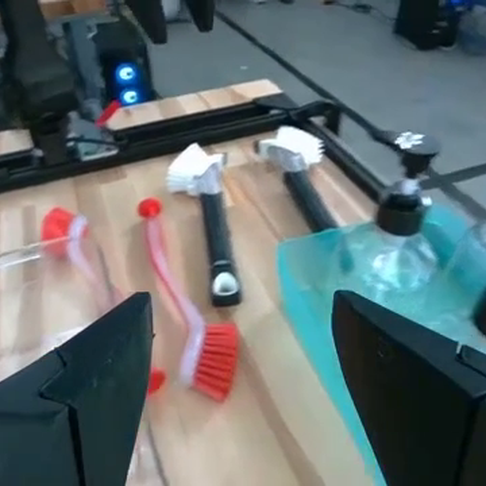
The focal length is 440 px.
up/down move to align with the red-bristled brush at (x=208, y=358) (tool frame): down: 6.5 in
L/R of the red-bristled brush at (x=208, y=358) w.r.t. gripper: left
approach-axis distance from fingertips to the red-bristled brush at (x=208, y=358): 8.3 in
